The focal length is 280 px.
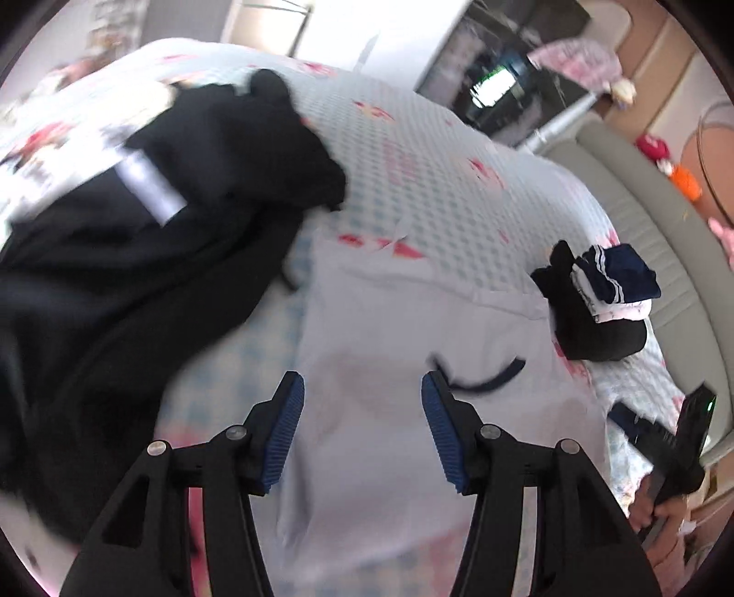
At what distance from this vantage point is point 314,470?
0.161 metres

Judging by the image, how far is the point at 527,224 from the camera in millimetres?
592

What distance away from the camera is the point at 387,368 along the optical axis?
236 mm

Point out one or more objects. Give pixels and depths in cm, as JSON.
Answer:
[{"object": "smooth white garment", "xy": [390, 331], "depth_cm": 26.3}, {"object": "crumpled black garment", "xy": [160, 220], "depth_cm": 18.9}]

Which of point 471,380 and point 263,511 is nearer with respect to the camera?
point 263,511

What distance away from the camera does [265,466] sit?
66mm

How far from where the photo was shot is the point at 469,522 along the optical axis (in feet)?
0.545

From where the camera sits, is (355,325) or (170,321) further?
(355,325)

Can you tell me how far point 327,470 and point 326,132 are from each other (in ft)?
1.727

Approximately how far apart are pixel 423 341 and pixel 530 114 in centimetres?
224.4

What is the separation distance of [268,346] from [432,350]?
0.512ft

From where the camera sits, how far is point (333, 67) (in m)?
0.802

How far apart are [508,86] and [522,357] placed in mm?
2061

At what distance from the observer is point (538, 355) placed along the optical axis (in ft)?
1.116

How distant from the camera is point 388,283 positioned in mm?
299

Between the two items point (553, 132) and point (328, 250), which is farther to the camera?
point (553, 132)

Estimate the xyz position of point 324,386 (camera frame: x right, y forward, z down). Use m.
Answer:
(-0.026, 0.201, 0.060)

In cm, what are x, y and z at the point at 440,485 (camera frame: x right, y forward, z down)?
(6.3, 18.2, 14.0)
